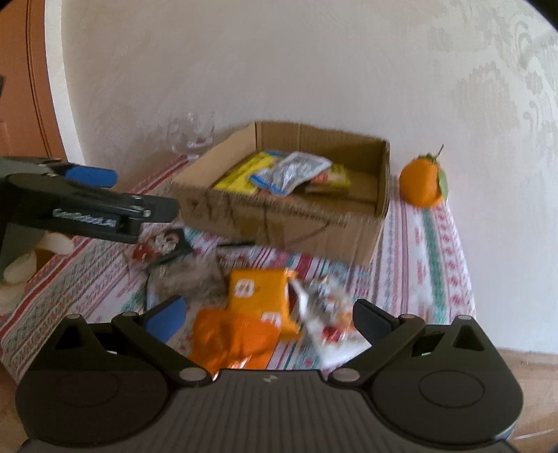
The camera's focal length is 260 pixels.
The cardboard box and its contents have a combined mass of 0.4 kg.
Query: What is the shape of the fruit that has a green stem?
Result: The fruit is round.
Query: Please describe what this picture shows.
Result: The picture shows a table with a patterned cloth, on which an open cardboard box holding packets stands among several other packets and an orange fruit, with black gripper parts visible at the edges.
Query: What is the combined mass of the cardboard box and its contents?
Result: 0.4 kg
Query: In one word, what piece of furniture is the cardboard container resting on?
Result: Table
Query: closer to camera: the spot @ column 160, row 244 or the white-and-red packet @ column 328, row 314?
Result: The white-and-red packet
